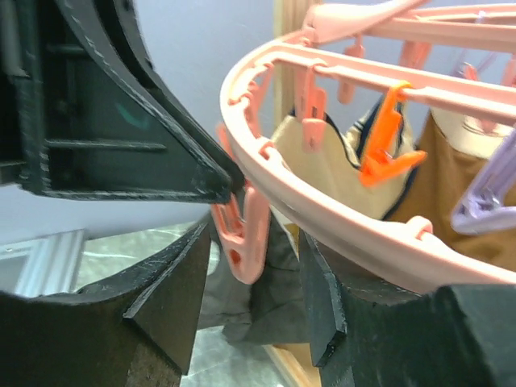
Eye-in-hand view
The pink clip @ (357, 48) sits 7.7 inches from the gripper's fingertips.
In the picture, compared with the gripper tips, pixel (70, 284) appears lower.
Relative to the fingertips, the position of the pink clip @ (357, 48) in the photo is higher.
